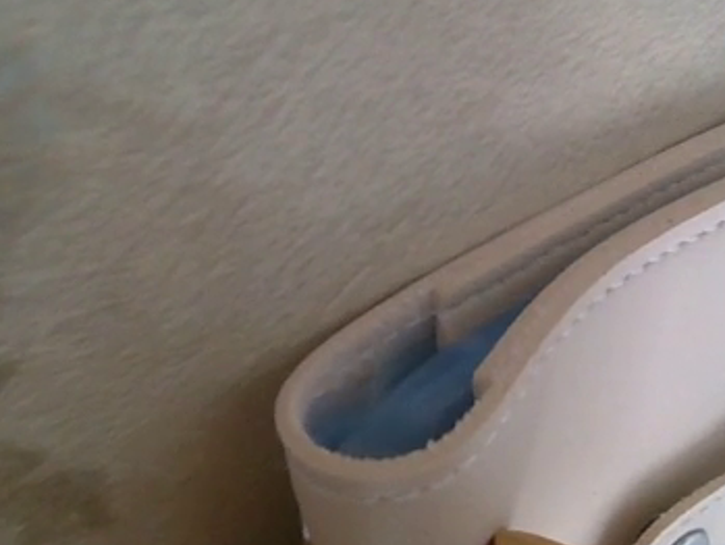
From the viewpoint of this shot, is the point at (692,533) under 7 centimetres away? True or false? False.
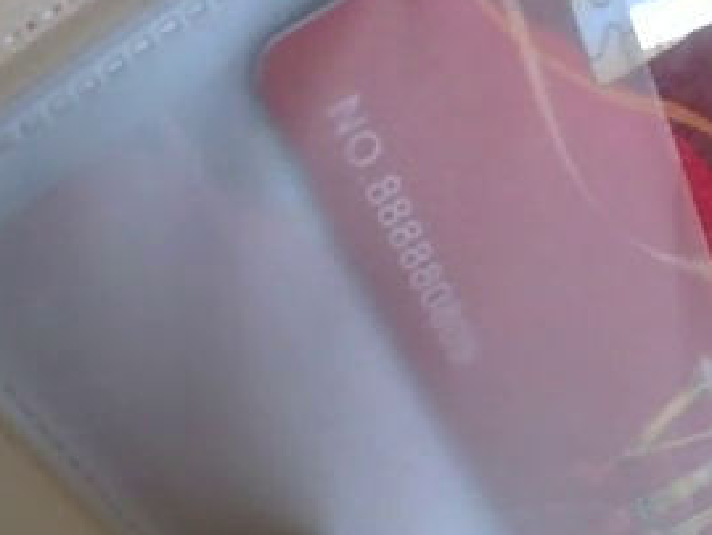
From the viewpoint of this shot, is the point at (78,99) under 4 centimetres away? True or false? False.
